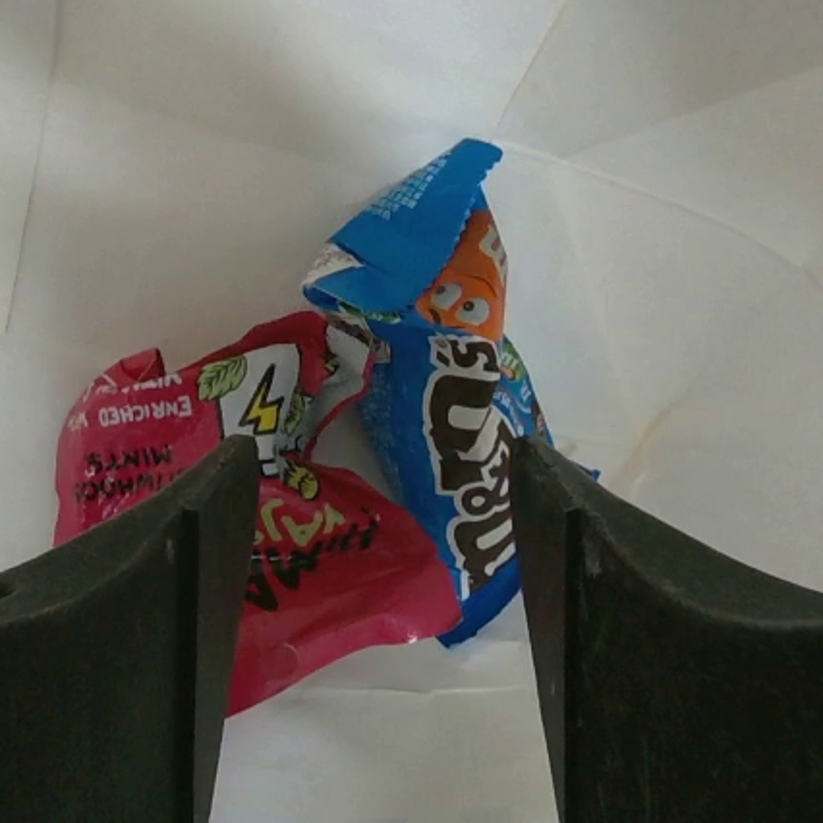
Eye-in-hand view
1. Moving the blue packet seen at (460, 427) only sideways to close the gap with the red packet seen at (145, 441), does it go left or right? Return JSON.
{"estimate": "left"}
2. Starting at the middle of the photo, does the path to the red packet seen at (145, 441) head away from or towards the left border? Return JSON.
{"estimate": "towards"}
